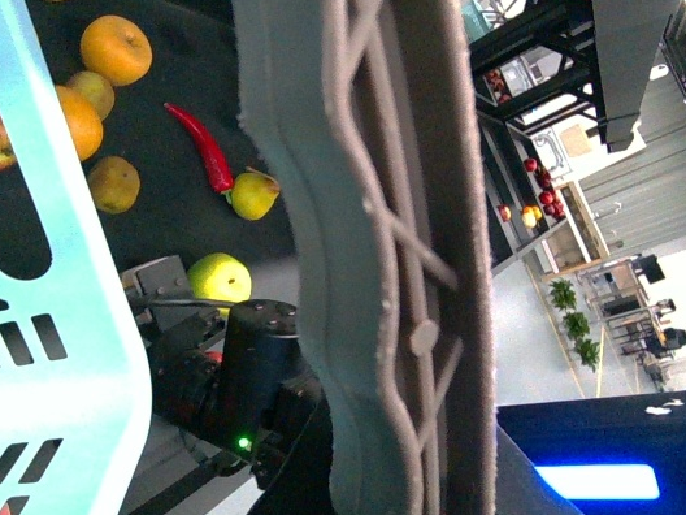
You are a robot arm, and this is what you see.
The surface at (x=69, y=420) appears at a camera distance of 22.3 centimetres.
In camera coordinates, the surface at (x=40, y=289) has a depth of 22.4 centimetres.
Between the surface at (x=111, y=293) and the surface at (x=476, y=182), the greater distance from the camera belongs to the surface at (x=111, y=293).
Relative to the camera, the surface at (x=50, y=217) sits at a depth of 20.3 centimetres.
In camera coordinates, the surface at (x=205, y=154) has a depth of 73.4 centimetres.
